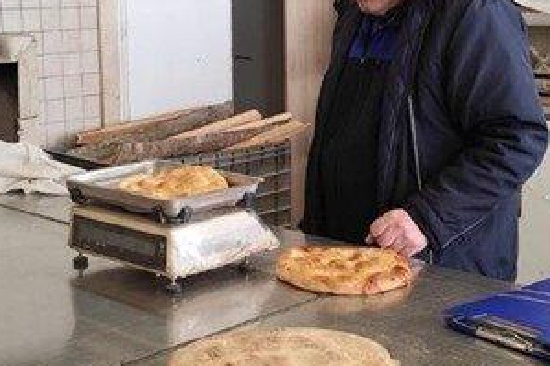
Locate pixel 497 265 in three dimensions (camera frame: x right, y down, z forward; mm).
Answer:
(523, 195, 2540)

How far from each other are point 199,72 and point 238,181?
270 cm

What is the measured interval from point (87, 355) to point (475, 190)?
1.04m

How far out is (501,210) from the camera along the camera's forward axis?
2497 millimetres

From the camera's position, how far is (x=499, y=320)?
163 cm

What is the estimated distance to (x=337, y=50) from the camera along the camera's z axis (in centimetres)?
263

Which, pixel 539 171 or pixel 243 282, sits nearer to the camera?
pixel 243 282

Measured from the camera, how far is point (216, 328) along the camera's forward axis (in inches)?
67.1

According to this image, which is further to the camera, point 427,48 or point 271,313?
point 427,48

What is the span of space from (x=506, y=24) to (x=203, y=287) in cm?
94

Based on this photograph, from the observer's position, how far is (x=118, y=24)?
14.1 feet

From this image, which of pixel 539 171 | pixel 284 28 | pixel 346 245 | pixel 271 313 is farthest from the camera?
pixel 284 28

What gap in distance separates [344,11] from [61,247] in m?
0.98

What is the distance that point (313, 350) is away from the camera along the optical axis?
55.8 inches

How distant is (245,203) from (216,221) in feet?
0.35

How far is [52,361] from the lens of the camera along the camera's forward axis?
1578 millimetres

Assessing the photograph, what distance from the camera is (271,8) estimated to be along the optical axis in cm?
521

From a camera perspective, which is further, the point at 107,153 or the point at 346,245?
the point at 107,153

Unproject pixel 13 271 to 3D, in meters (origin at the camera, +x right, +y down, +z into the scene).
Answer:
(-0.51, 0.17, 2.05)

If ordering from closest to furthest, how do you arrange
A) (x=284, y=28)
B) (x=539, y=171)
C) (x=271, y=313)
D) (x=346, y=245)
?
(x=271, y=313)
(x=346, y=245)
(x=539, y=171)
(x=284, y=28)

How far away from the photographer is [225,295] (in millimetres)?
1875

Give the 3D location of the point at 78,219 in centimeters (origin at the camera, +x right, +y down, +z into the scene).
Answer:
(-38, 7, 203)

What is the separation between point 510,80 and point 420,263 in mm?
497
